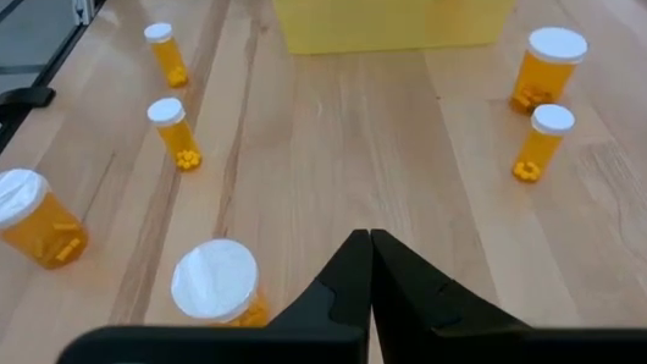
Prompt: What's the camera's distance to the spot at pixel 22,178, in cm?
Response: 26.1 cm

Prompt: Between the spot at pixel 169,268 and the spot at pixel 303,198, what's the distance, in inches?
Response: 4.4 in

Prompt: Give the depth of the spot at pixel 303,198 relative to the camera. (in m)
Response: 0.317 m

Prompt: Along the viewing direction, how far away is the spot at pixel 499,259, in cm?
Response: 27.2 cm

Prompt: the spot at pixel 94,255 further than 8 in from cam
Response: yes

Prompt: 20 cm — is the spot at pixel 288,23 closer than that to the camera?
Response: no

